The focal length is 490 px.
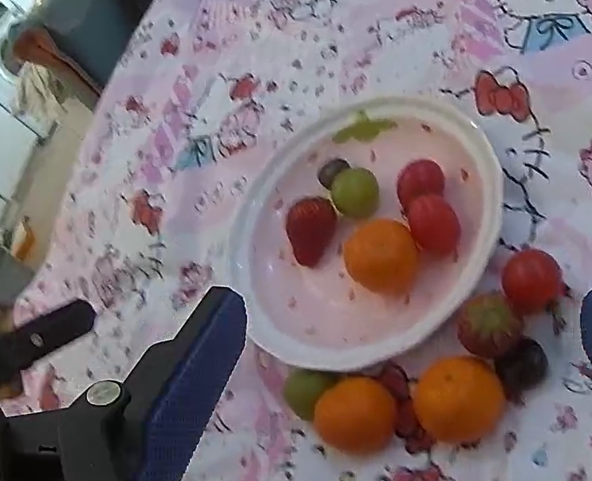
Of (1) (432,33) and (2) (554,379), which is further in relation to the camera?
(1) (432,33)

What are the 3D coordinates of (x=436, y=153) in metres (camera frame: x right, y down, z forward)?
(0.093, -0.058, 0.315)

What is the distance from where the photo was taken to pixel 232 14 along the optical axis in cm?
55.7

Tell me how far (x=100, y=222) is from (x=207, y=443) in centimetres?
27.1

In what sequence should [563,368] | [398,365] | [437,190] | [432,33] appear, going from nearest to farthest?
[563,368] → [398,365] → [437,190] → [432,33]

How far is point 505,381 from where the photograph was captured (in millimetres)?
216

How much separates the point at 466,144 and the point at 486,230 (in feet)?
0.221

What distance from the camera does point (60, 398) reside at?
15.49 inches

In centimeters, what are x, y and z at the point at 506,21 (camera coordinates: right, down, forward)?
(15.3, -16.3, 31.6)

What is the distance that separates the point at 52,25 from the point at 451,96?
1.755 ft

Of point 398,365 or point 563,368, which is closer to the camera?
point 563,368

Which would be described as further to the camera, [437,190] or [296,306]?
[296,306]

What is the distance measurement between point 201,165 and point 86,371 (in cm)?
21.4

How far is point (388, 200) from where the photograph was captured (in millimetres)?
332

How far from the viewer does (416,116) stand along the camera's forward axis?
1.074 feet

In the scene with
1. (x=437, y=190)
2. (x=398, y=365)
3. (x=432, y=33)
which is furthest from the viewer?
(x=432, y=33)

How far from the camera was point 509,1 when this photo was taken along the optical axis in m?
0.324

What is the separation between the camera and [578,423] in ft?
0.619

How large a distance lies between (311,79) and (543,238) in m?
0.265

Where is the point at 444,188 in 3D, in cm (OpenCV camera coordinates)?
(9.4, -3.3, 30.4)

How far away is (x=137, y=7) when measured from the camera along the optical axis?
0.656 m

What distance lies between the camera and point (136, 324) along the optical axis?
0.391 metres

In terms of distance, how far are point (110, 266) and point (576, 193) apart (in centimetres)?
40.0
